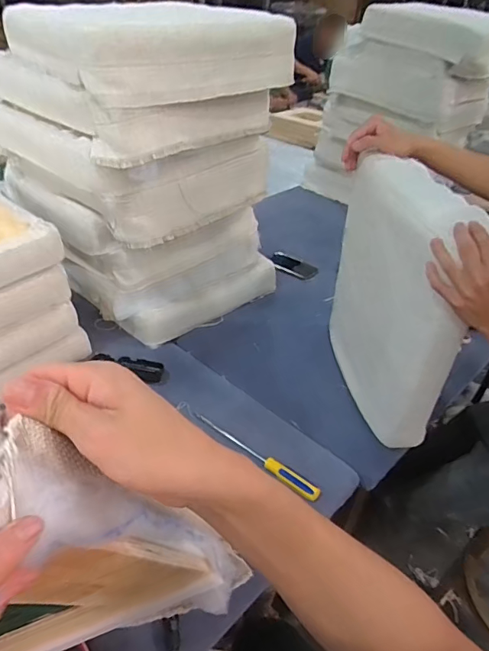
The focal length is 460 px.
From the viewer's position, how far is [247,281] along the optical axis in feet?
4.312

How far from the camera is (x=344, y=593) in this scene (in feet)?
0.971

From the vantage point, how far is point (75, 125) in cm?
87.6

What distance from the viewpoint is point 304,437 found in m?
0.906

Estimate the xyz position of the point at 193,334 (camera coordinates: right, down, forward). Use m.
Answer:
(-0.137, 0.030, 1.228)

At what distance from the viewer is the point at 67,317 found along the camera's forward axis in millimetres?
1012

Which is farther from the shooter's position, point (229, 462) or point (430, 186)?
point (430, 186)

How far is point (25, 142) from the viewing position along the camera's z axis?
1019 millimetres

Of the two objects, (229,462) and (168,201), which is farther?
(168,201)

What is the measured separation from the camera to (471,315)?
65.6 cm

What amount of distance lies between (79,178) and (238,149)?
368mm

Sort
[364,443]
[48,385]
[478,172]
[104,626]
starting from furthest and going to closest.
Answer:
[478,172] → [364,443] → [104,626] → [48,385]

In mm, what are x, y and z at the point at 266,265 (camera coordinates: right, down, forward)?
(62, -164, 1344)

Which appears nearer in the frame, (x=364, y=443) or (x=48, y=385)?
(x=48, y=385)

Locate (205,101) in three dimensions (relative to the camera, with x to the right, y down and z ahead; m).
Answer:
(-0.077, -0.428, 0.939)

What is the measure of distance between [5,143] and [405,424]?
1.057 m

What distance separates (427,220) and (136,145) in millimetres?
523

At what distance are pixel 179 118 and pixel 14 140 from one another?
1.337 ft

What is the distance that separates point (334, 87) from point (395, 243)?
4.768 feet

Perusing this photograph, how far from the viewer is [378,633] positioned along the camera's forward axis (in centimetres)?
30.0

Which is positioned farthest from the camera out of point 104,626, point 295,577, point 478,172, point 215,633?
point 478,172

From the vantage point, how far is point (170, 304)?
3.840 ft

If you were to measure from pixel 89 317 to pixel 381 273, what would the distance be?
0.743 meters
